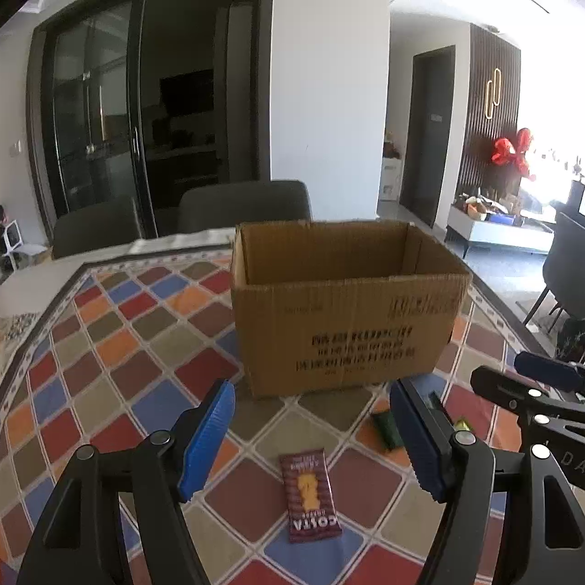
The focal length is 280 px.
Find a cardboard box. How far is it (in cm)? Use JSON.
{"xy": [334, 303], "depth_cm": 23.2}
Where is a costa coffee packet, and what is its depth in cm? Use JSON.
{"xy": [314, 519], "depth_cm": 19.5}
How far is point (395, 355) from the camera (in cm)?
29.0
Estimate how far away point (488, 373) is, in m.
0.132
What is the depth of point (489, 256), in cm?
229.8
